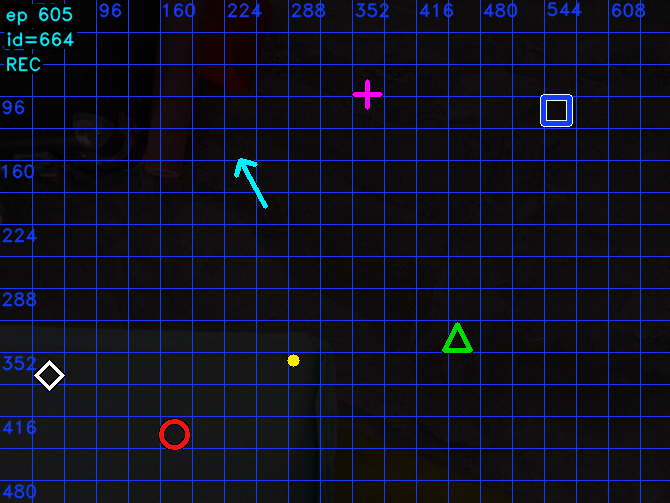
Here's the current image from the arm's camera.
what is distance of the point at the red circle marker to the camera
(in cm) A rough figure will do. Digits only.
6
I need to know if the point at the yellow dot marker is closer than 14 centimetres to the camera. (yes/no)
yes
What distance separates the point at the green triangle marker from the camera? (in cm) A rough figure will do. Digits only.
28
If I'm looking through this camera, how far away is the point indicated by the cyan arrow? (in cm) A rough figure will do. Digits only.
32
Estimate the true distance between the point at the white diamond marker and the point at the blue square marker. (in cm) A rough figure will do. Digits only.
30
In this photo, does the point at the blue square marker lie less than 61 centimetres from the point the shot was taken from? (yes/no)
yes
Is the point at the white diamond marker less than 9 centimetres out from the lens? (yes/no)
yes
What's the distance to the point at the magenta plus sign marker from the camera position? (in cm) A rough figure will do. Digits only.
32
